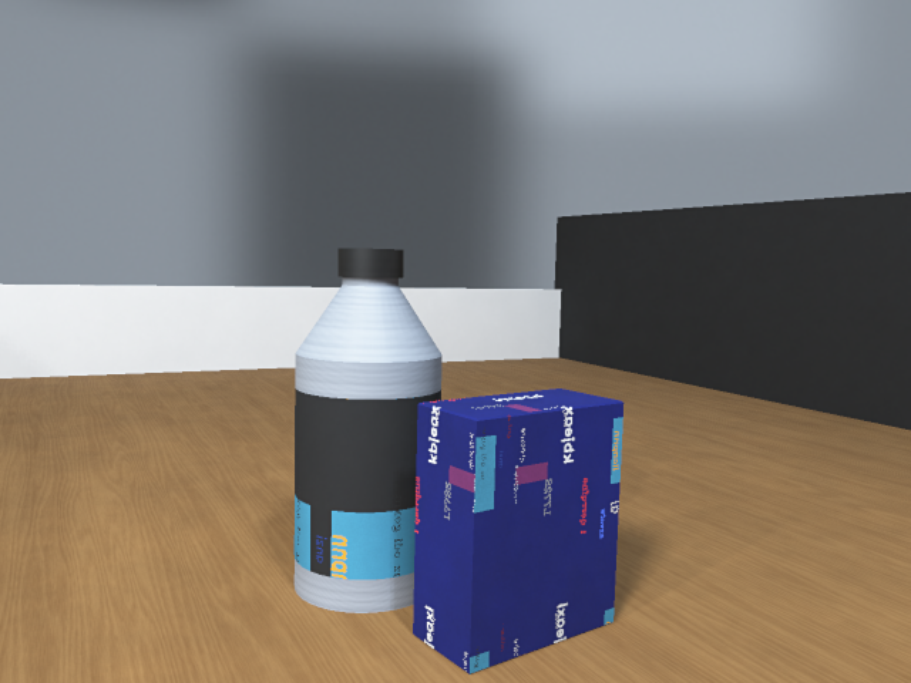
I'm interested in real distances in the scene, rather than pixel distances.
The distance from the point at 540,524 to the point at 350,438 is 0.088 meters.
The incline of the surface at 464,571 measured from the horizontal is 90 degrees.
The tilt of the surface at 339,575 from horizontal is 89 degrees.
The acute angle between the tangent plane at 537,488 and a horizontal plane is 90 degrees.
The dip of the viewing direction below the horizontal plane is 6 degrees.
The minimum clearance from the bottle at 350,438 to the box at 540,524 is 0.024 meters.
